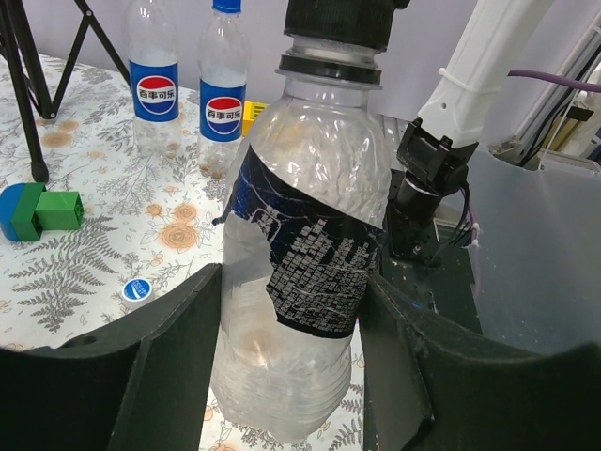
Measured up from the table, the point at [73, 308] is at 0 mm.
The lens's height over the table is 344 mm.
